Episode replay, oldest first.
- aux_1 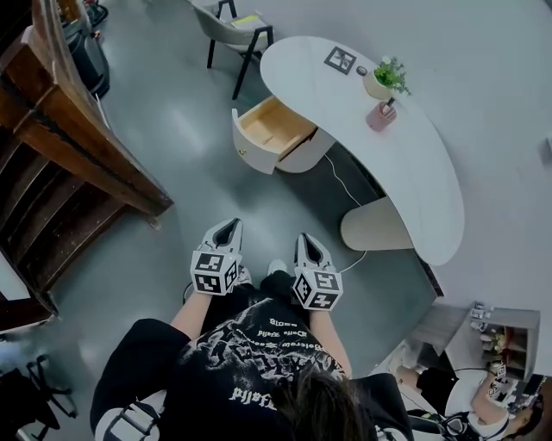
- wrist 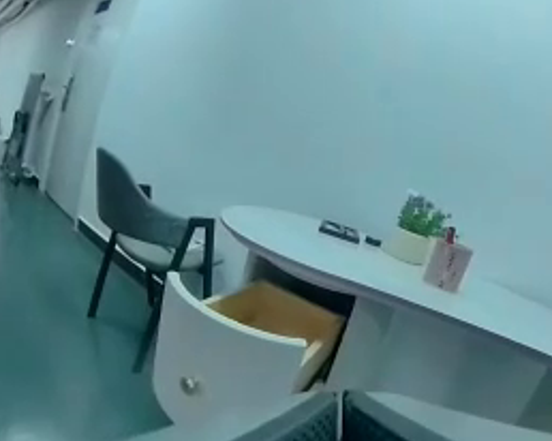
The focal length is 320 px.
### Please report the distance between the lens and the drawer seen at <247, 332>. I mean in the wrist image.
The depth of the drawer seen at <247, 332> is 42.1 centimetres.

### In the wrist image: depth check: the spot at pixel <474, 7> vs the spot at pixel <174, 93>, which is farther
Seen from the camera, of the spot at pixel <474, 7> and the spot at pixel <174, 93> the further one is the spot at pixel <174, 93>.

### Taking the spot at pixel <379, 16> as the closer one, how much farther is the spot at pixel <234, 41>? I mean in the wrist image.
Taking the spot at pixel <379, 16> as the reference, the spot at pixel <234, 41> is farther away by 45.3 centimetres.

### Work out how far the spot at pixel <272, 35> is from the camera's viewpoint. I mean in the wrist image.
The spot at pixel <272, 35> appears at a camera distance of 143.7 centimetres.

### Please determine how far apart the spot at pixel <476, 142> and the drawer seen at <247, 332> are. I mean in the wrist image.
From the spot at pixel <476, 142> to the drawer seen at <247, 332> it is 94.1 centimetres.

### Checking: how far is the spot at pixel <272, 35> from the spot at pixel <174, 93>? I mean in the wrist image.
Taking depth into account, the spot at pixel <272, 35> and the spot at pixel <174, 93> are 70.7 centimetres apart.

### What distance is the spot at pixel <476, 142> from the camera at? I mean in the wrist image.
The estimated depth of the spot at pixel <476, 142> from the camera is 91.6 centimetres.

